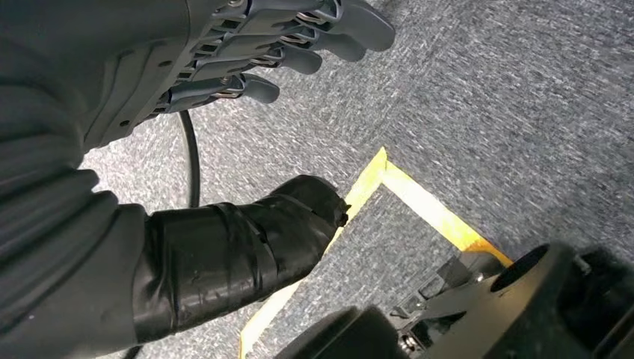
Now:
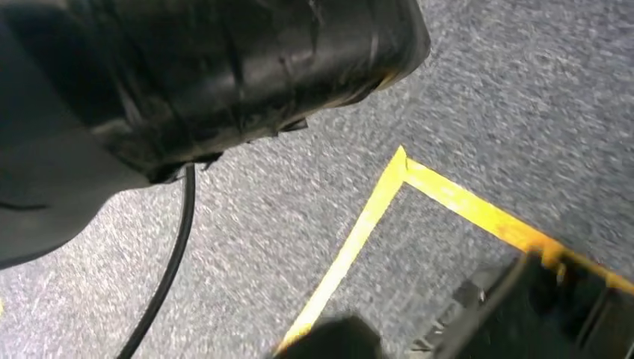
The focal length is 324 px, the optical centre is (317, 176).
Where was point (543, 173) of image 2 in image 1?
[514, 196]
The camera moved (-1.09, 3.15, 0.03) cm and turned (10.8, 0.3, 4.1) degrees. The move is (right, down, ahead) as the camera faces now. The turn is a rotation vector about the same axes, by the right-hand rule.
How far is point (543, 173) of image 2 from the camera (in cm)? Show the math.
In image 1: (514, 196)
Lens distortion: small
With the camera's turn undone = (514, 196) rotated by (-10.8, -0.3, -4.1) degrees = (520, 244)
Parallax in y = 244 − 173 = 71 px
Pixels from centre = 244 − 176 = 68 px
Depth = (focal length × move down − pixels from centre × move ahead) / parallax = (324 × 3.15 − 68 × 0.03) / 71 = (1020.6 − 2.04) / 71 = 1018.56 / 71 = 14.3 cm
